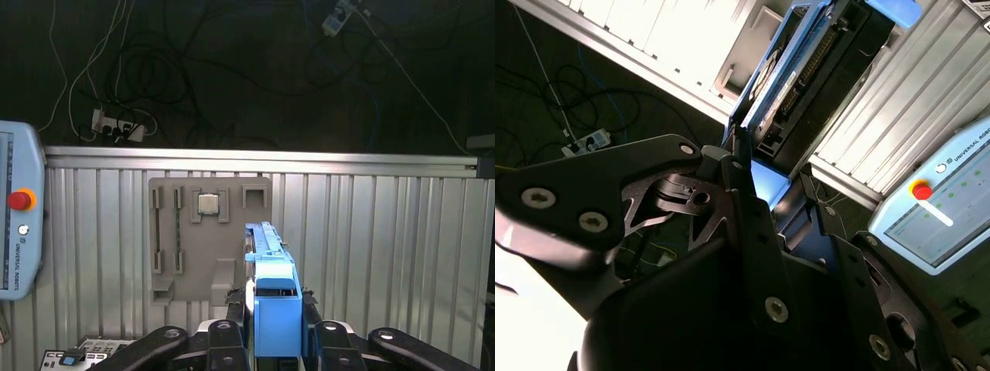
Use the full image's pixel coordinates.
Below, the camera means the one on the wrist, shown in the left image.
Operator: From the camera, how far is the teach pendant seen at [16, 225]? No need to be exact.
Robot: Depth: 0.5m.
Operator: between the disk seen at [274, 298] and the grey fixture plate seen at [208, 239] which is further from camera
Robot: Probably the grey fixture plate.
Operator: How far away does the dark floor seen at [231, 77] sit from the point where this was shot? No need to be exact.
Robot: 1.3m, roughly.
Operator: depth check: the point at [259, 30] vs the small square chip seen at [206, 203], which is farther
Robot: The point at [259, 30] is deeper.
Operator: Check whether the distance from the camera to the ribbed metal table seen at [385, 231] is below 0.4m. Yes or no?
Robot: No
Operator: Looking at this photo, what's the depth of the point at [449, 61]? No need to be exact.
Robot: Looks like 1.3m.
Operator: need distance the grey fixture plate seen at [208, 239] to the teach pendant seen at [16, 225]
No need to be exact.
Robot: Estimated: 0.3m.
